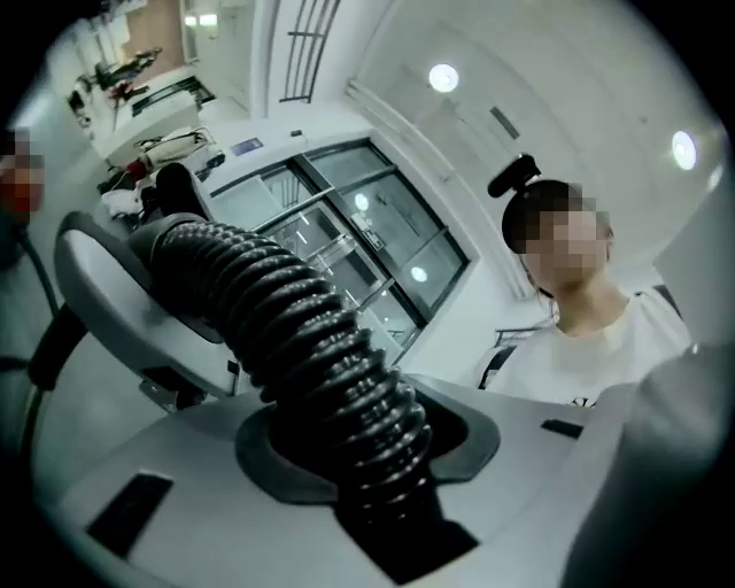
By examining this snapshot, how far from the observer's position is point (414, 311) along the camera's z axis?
9.322ft

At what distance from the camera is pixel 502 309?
3.42 metres

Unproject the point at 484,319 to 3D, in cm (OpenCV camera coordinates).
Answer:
(233.9, 59.1, 305.4)

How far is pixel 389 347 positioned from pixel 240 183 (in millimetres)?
3431

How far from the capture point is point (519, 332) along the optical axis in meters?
2.69

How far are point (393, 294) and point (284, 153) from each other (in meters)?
2.95

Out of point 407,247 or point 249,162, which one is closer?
point 249,162

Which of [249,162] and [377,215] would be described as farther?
[377,215]

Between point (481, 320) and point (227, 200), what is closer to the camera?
point (227, 200)

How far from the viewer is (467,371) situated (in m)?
2.64

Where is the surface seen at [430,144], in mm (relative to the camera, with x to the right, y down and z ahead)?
(1301, -3016, 2823)

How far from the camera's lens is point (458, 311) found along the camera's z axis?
2.79 meters

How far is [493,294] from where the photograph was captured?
3350 mm

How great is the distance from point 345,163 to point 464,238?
2.99 meters

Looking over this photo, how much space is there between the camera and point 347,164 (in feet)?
10.09

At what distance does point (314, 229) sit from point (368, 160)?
2.32 metres

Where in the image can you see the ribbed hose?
[288,333]

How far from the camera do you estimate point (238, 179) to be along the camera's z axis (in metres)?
2.00
